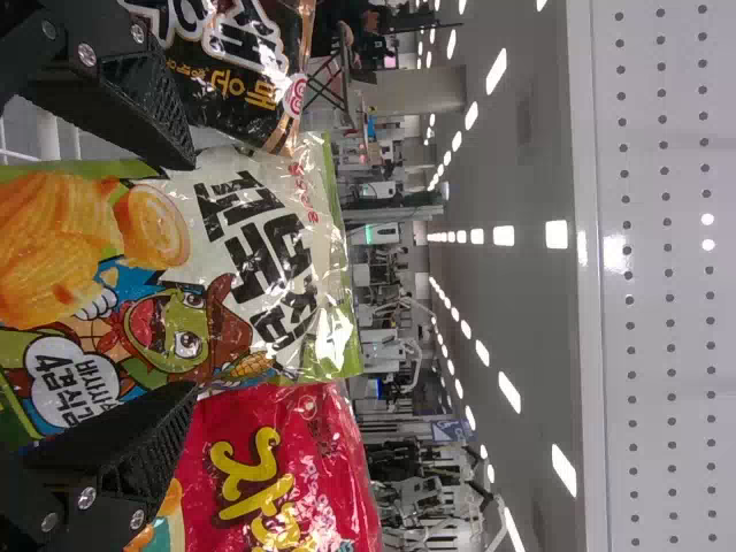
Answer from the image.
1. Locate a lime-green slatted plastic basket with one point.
I'd need a view that shows the lime-green slatted plastic basket, and this one doesn't.
2. Find the depth of the Gkobukchip bag seen at (x=259, y=259). Use a full sentence.
The camera is separated from the Gkobukchip bag seen at (x=259, y=259) by 260 mm.
